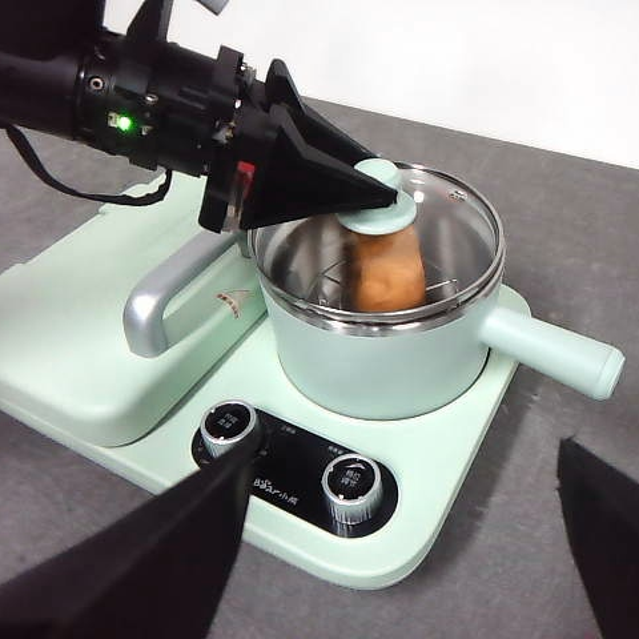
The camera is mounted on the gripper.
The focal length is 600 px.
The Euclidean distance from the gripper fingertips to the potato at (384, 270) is 25.0 cm.
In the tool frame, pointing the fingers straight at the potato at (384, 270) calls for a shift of 1.2 cm left and 3.4 cm down.
